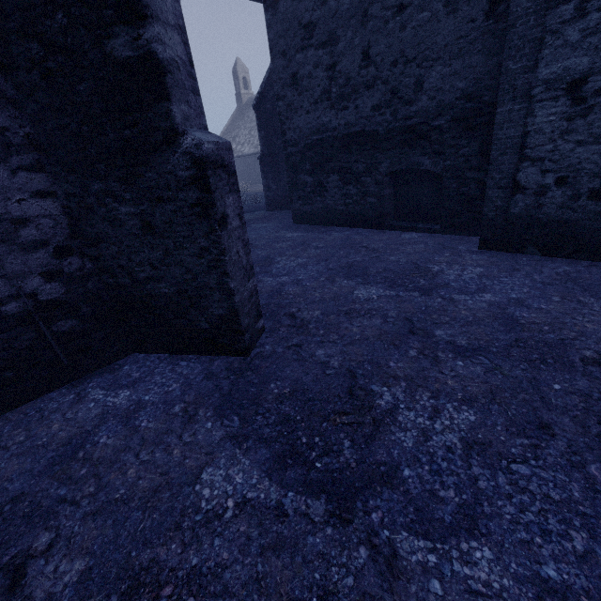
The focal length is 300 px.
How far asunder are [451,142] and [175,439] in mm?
7020

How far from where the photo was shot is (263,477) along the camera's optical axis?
219 centimetres

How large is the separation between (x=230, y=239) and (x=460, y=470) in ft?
9.05

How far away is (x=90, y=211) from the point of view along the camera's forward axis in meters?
3.14

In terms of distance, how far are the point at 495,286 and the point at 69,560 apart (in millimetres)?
5265

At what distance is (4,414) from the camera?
320 centimetres

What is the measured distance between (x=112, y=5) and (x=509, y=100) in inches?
210

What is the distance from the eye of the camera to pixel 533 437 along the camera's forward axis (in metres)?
2.21

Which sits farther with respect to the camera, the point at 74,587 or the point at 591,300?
the point at 591,300

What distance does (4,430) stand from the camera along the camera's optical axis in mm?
2980

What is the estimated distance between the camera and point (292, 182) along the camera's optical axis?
959 cm

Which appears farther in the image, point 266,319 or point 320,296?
point 320,296

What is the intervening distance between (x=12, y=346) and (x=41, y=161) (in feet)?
6.25

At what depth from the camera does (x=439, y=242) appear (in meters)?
6.50

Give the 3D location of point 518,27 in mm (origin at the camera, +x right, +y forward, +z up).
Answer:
(3130, 4309, 3911)

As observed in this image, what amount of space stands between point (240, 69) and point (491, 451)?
1738 inches

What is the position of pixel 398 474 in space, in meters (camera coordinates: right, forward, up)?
(0.68, 2.09, -1.21)

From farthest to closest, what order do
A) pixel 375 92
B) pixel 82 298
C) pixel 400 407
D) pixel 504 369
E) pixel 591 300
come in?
pixel 375 92 → pixel 591 300 → pixel 82 298 → pixel 504 369 → pixel 400 407

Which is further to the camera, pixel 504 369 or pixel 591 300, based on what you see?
pixel 591 300

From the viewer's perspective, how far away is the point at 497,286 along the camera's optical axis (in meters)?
4.36

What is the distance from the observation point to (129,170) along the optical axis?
9.34 ft

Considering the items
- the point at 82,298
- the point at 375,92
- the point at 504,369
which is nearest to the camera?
the point at 504,369

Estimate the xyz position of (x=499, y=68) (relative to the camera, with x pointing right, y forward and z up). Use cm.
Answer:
(342, 518, 400)
